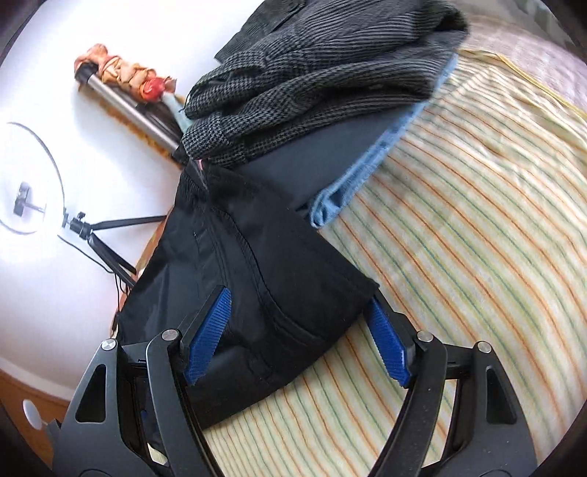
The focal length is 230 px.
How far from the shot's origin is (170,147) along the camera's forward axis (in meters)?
0.288

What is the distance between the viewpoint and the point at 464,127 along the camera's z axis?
107 mm

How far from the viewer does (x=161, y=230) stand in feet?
1.319

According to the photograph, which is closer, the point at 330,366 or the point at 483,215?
the point at 483,215

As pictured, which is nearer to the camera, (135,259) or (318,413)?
(318,413)

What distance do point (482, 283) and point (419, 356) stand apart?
52mm

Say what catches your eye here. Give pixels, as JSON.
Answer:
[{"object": "dark checked garment", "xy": [323, 70]}, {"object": "pants", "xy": [257, 264]}]

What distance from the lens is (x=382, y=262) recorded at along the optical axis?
0.116 m

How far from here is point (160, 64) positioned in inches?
9.59

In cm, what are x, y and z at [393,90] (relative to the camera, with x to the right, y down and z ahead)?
(5.9, -8.4, 10.6)

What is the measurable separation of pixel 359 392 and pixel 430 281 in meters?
0.067

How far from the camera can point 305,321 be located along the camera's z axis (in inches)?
4.29

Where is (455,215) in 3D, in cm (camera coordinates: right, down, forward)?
(8.5, -0.9, 9.7)

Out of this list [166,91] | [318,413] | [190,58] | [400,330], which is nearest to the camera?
[400,330]

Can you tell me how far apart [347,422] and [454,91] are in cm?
23.6

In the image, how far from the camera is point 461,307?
3.15 inches

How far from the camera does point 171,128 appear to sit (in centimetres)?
26.8

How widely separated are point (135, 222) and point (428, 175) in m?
0.464
